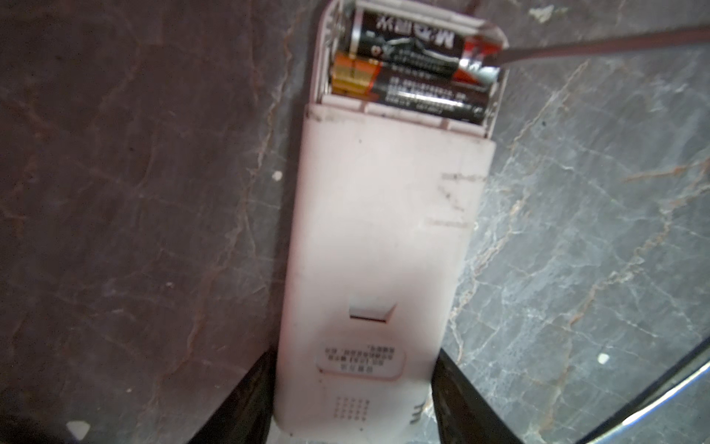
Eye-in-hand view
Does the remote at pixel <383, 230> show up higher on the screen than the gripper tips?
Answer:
yes
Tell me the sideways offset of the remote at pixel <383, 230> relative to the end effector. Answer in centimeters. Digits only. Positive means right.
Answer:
1.0
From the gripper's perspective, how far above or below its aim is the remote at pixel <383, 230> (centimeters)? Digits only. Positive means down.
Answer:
-5.3
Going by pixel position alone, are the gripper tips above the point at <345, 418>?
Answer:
yes
